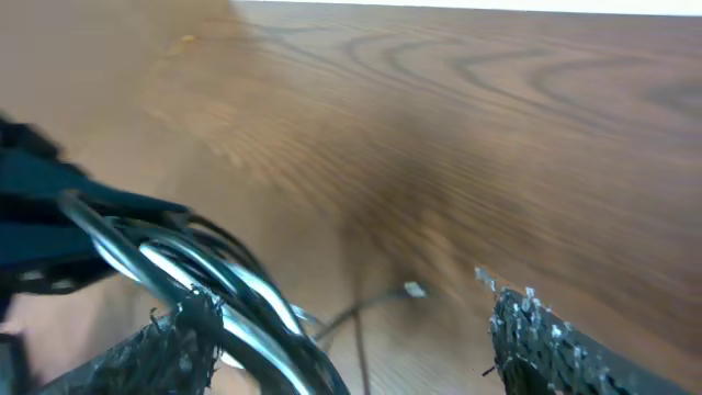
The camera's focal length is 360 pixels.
the surface at x=442, y=325 or the surface at x=114, y=101 nearer to camera
Answer: surface at x=442, y=325
Work out how far the surface at x=206, y=23 is from the camera's viewpoint. Report lengths in cm. Round it.
Answer: 87
How much distance separates the camera from the surface at x=588, y=267? Report lengths in cm. Round it.
Answer: 27
What's the length of the vector from the surface at x=588, y=267 to the surface at x=442, y=325? Report lengths in cm. Round it.
Answer: 12
Which lies at the greater depth: the surface at x=487, y=37 or the surface at x=343, y=326?
Answer: surface at x=487, y=37
Can you measure the surface at x=343, y=326 to the surface at x=206, y=23? Report lengths in cm. Round it.
Answer: 84
